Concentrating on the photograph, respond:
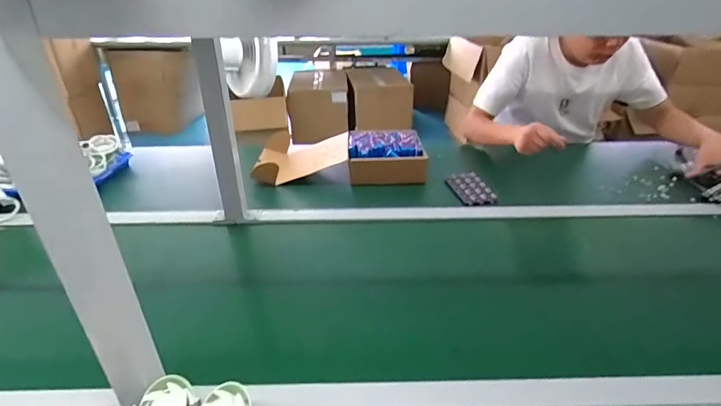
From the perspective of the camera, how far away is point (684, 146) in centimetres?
106.0

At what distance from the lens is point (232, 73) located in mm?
1491

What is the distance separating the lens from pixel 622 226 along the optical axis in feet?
3.529

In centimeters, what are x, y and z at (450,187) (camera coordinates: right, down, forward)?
(22.0, -4.0, 100.2)

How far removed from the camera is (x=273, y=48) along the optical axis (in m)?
1.403

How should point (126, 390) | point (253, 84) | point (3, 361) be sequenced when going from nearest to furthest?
point (126, 390)
point (3, 361)
point (253, 84)

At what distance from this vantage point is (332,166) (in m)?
1.022

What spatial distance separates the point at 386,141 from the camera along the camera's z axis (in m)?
1.074

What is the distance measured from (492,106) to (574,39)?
264mm

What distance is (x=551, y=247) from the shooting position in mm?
1254

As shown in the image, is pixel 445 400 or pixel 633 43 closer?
pixel 445 400

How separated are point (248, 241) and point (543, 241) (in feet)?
2.898

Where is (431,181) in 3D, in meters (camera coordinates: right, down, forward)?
(0.181, -0.056, 1.046)

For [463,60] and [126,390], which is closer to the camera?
[126,390]

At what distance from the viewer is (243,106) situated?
247.3 cm

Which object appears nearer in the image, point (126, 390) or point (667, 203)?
point (126, 390)

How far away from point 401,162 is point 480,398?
55.5 cm

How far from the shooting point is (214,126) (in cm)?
76.3

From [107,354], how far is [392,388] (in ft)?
1.113

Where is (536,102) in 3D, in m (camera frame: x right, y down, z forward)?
(0.510, -0.293, 1.173)

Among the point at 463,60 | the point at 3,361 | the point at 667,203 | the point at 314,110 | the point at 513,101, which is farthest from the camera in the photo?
the point at 314,110

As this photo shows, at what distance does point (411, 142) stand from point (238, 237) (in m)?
0.493

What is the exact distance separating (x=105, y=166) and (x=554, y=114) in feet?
4.040
